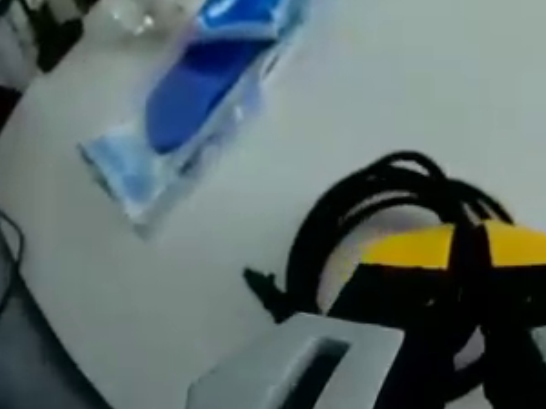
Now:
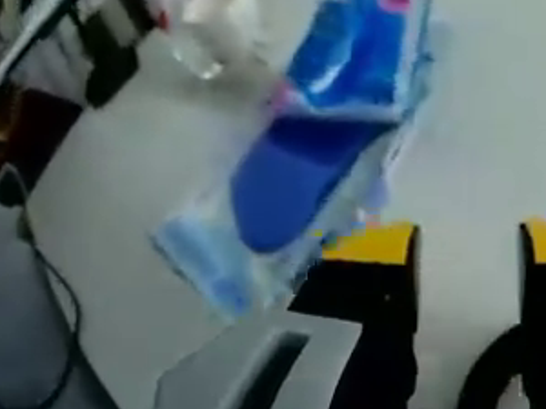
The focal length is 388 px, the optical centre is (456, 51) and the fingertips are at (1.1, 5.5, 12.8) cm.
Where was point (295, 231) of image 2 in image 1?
[190, 133]
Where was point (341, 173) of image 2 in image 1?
[229, 84]
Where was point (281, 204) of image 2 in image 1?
[181, 113]
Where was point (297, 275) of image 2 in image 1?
[186, 164]
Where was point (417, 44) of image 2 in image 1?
out of view
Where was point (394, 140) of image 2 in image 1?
[271, 54]
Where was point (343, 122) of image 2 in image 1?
[232, 41]
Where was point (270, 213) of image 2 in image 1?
[172, 121]
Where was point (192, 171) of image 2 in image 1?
[119, 102]
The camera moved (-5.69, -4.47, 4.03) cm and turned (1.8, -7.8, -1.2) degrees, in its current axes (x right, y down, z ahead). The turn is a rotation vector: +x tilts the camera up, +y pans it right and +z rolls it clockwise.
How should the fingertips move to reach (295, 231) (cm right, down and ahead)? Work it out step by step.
Same point in image 1: (190, 133)
Lens distortion: too large to triangulate
Depth by eye: about 18.5 cm
Right of the camera: about -8.9 cm
Down from the camera: about 10.0 cm
Offset = (right, down, depth) - fingertips = (-8.9, 10.0, 18.5) - (1.1, 5.5, 12.8) = (-10.0, 4.5, 5.7) cm
Would the fingertips close on that exact spot? no
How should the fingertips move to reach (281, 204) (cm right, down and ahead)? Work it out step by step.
Same point in image 1: (181, 113)
Lens distortion: too large to triangulate
Depth by eye: about 19.8 cm
Right of the camera: about -10.3 cm
Down from the camera: about 9.0 cm
Offset = (right, down, depth) - fingertips = (-10.3, 9.0, 19.8) - (1.1, 5.5, 12.8) = (-11.4, 3.5, 7.0) cm
Would the fingertips close on that exact spot? no
